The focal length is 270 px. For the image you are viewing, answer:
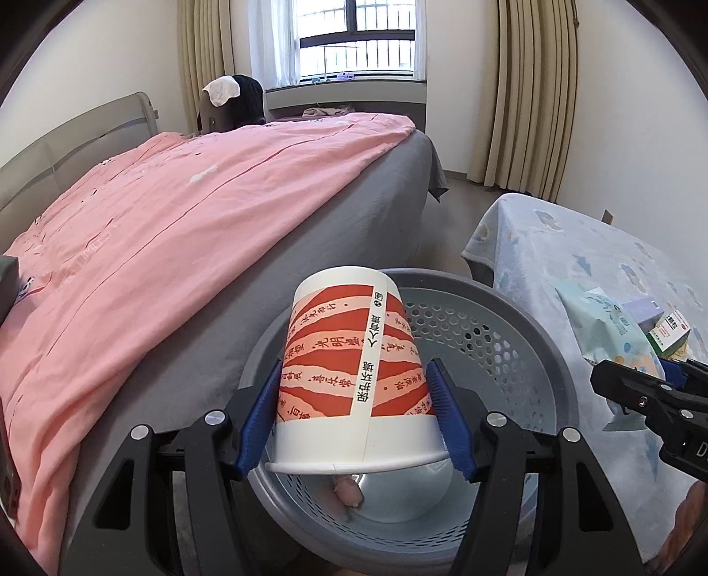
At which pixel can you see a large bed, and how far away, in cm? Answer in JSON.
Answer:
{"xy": [230, 248], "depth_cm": 24.9}

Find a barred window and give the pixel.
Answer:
[355,39]

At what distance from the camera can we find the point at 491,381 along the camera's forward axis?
27.1cm

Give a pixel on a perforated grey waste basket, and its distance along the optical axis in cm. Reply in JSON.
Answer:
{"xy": [486, 336], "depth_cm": 26.4}

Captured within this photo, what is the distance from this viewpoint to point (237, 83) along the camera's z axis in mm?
1213

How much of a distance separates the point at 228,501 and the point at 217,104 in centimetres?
195.8

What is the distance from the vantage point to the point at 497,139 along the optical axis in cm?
140.9

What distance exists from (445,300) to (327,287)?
19.7 cm

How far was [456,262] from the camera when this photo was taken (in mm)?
1114

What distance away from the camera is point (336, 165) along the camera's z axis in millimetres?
435

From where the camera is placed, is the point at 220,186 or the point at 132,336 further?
the point at 220,186

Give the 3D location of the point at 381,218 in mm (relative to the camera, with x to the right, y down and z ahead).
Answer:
(43, -140, 439)

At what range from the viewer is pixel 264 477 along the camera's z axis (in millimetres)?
132

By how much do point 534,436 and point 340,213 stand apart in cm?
35.7

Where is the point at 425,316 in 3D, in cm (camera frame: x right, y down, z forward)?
(7.8, 1.5, 29.7)

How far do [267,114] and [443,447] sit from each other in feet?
9.249

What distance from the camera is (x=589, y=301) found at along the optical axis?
25.8 cm

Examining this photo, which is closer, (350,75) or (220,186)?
(220,186)

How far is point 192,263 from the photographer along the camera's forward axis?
224 mm

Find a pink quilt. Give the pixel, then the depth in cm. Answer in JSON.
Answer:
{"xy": [177, 221], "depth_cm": 25.6}

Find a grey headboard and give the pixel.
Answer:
(83, 137)

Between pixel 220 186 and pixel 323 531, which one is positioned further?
pixel 220 186
